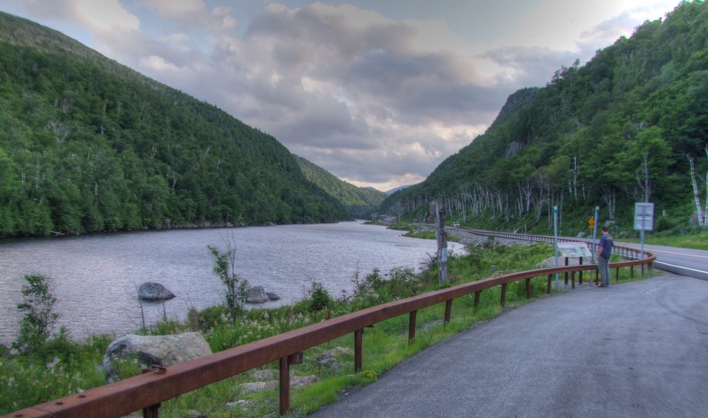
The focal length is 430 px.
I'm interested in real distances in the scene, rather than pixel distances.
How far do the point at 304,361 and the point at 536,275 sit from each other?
792cm

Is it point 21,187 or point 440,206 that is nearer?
point 440,206

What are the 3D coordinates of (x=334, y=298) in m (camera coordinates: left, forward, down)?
(0.86, 19.28, 4.04)

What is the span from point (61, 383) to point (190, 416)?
3.10 metres

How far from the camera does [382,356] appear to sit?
6.73 meters

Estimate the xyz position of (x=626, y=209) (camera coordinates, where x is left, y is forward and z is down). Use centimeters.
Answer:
(-3436, 5384, 4)

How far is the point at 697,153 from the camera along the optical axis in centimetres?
4844

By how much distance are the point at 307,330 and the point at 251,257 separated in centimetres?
3601

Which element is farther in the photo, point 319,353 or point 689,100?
point 689,100

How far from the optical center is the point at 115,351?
7484 millimetres

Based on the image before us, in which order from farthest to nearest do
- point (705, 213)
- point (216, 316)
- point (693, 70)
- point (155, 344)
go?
point (693, 70), point (705, 213), point (216, 316), point (155, 344)

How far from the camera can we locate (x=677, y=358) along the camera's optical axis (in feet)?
20.1

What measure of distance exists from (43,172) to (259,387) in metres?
72.1

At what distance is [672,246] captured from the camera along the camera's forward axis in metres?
34.8

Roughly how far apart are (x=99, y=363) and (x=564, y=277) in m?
15.6

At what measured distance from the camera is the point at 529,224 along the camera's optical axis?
77188 millimetres

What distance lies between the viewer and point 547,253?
3000 cm

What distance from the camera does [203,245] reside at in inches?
2058

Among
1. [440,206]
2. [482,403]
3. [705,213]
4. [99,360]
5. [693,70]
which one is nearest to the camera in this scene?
[482,403]

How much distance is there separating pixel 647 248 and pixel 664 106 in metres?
31.0

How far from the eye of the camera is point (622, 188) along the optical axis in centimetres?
5447

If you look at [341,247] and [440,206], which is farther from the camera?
[341,247]

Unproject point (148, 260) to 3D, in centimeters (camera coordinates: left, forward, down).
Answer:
(1703, 3550, 428)
